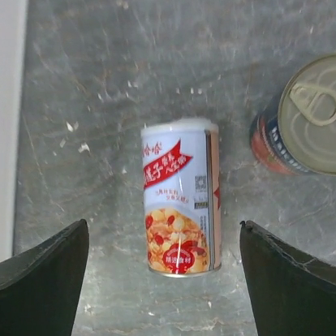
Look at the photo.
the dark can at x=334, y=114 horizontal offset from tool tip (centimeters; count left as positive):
-10.4
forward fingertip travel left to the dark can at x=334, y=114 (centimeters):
7.9
